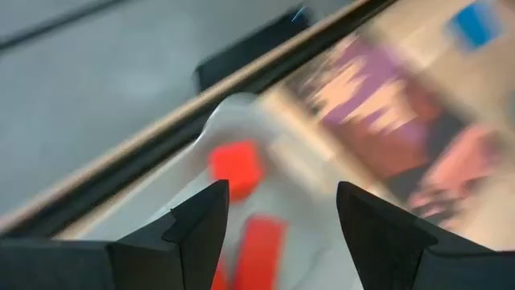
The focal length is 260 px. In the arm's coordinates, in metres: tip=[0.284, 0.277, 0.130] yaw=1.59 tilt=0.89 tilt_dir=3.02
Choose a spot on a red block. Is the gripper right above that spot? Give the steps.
Red block: at (235, 163)
Going straight down, the gripper lands at: (253, 237)
Offset right in the image ≈ -0.017 m
Offset up in the image ≈ 0.046 m
Image right, in the arm's axes = (cos(yaw), sin(yaw)) = (cos(1.59), sin(1.59)) = (-0.019, 1.000)
Image up, in the arm's axes = (-sin(yaw), cos(yaw)) = (-1.000, -0.019)
Move = offset right × image right + offset up × image up = -0.017 × (-0.019, 1.000) + 0.046 × (-1.000, -0.019) = (-0.046, -0.018) m
New position = tip + move = (0.284, 0.277) + (-0.046, -0.018) = (0.238, 0.259) m
Distance to move = √((-0.046)² + (-0.018)²) = 0.049 m
Lined up (within 0.02 m)? 0.049 ≥ 0.02, so no
